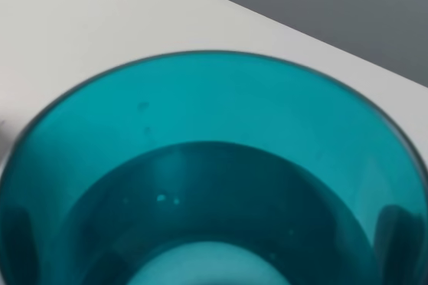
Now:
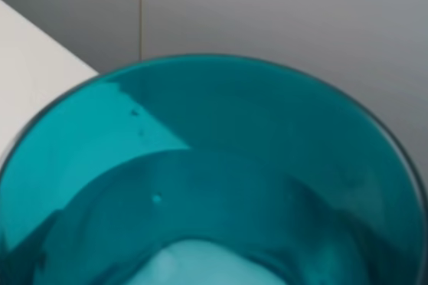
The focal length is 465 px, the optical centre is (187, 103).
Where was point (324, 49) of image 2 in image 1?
out of view
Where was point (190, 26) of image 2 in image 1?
out of view
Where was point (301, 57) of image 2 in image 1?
out of view
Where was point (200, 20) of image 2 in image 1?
out of view
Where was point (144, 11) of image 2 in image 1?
out of view
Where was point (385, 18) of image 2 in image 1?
out of view
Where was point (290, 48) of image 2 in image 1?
out of view
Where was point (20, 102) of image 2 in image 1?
out of view
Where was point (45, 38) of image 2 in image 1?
out of view
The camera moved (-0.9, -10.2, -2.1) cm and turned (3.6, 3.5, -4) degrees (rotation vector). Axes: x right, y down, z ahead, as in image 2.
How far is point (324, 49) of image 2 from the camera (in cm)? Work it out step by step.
In image 1: out of view, so can't triangulate
Estimated depth ≈ 38.5 cm
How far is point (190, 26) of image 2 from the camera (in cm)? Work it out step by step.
In image 1: out of view, so can't triangulate
Estimated depth ≈ 46.7 cm
